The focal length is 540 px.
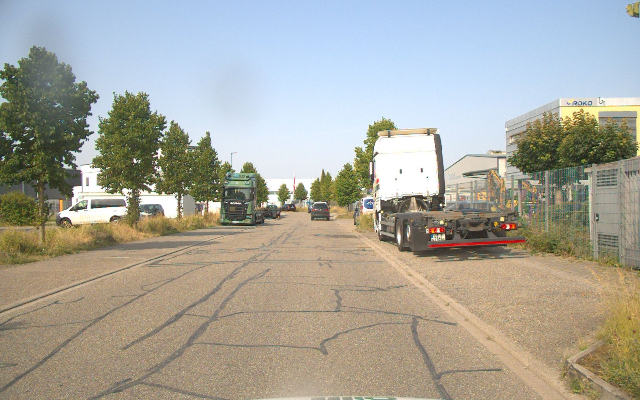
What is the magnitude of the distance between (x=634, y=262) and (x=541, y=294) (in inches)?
155

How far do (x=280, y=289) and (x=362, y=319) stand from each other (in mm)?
2541

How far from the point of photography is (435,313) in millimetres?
7263

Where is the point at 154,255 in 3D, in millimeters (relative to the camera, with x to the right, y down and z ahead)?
(-5051, 1656, 15905)

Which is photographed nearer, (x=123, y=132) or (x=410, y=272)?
(x=410, y=272)

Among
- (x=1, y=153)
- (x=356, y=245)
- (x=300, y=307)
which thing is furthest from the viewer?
(x=356, y=245)

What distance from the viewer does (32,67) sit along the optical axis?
14.9 m

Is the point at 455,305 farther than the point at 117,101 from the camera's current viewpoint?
No

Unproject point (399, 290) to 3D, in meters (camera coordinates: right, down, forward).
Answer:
(1.26, 1.51, 9.12)

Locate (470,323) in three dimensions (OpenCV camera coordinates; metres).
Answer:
(1.80, 1.50, 6.68)

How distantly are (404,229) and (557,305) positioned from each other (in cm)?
805

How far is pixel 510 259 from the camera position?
12461 millimetres

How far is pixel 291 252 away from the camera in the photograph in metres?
15.8

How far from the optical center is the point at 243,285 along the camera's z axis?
31.2 ft

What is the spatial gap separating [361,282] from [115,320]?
15.0 ft

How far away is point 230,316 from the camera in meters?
6.99

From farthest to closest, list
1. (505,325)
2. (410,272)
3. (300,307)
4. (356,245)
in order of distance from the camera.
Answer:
(356,245)
(410,272)
(300,307)
(505,325)

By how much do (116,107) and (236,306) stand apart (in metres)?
17.5

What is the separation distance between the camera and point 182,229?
30.2m

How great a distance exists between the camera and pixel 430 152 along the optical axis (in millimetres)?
19840

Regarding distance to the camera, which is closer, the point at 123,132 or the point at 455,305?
the point at 455,305

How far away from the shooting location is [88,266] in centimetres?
1298

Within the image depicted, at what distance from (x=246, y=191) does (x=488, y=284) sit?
105 feet
